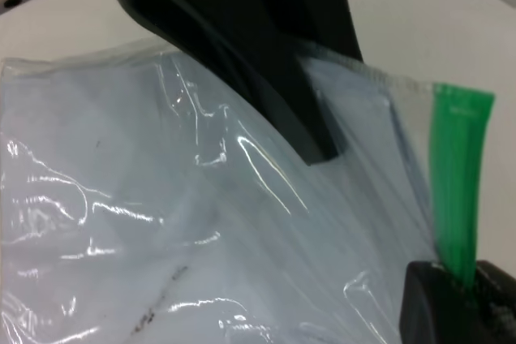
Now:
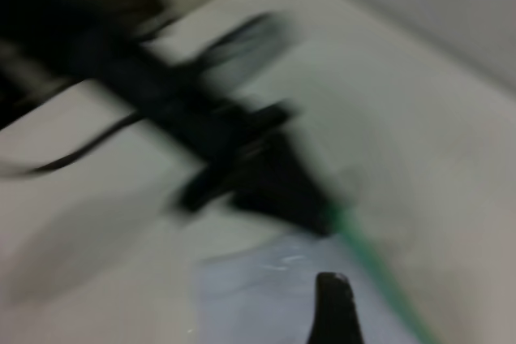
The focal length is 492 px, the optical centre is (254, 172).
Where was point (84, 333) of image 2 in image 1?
out of view
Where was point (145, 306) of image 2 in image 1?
out of view
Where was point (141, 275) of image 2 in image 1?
out of view
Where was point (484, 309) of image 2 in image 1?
out of view
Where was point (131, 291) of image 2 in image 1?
out of view
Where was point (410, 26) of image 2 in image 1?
out of view
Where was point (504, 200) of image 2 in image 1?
out of view
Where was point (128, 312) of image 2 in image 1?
out of view
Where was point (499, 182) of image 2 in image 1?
out of view
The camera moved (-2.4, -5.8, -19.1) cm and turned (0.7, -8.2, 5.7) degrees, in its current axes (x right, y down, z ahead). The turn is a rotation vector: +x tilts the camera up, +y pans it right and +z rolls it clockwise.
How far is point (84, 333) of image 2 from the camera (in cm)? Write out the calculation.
In image 1: out of view, so can't triangulate
Depth ≈ 44.8 cm
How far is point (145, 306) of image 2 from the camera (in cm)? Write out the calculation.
In image 1: out of view, so can't triangulate
Depth ≈ 44.7 cm
